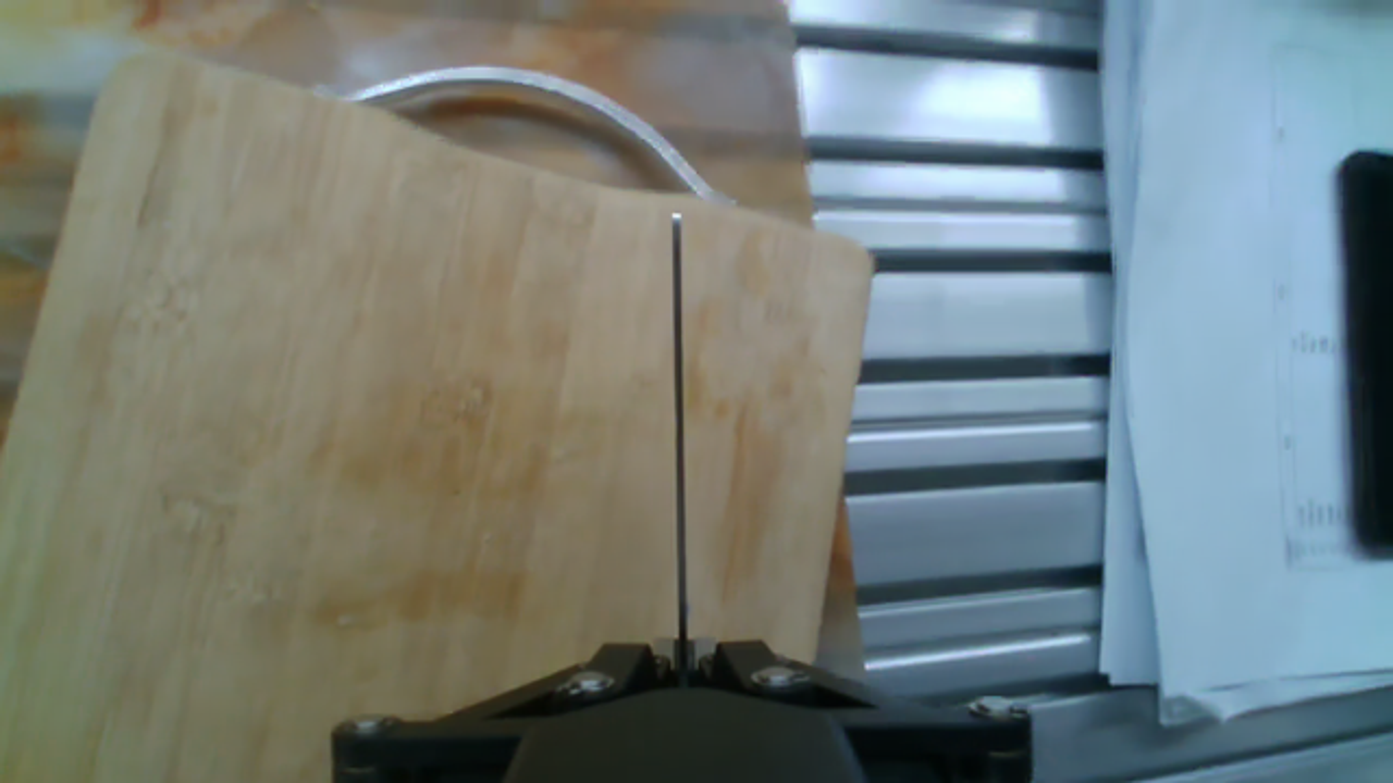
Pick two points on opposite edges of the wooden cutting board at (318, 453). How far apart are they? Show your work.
Actual span ≈ 23.5 cm
Edge pixels: (15, 408), (833, 531)
Span in the image = √((833 - 15)² + (531 - 408)²) = 827 px
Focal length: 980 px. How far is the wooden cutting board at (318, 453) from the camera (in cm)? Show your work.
Distance = focal length · actual span / span in the image = 980 · 23.5 / 827 = 27.8 cm
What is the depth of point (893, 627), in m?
0.350
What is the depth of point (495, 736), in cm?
11.1
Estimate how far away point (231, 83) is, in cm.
27.6
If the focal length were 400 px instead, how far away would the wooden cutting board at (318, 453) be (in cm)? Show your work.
Distance = focal length · actual span / span in the image = 400 · 23.5 / 827 = 11.4 cm
